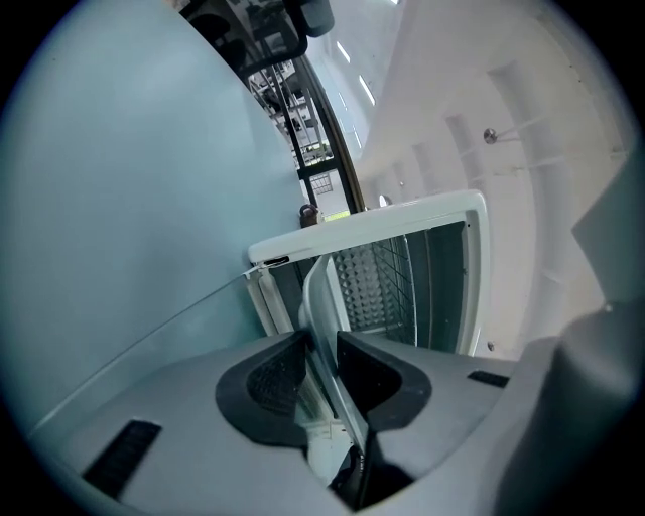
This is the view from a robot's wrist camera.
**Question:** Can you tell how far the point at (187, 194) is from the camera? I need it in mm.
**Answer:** 108 mm.

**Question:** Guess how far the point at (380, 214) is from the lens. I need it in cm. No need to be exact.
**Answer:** 13 cm.

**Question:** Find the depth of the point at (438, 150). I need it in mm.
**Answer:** 2454 mm.

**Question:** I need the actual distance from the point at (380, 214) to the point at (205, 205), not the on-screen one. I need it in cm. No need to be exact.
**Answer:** 17 cm.

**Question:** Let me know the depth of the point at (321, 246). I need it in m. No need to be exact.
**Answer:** 0.14 m.

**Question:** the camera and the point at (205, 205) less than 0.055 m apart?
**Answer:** No.

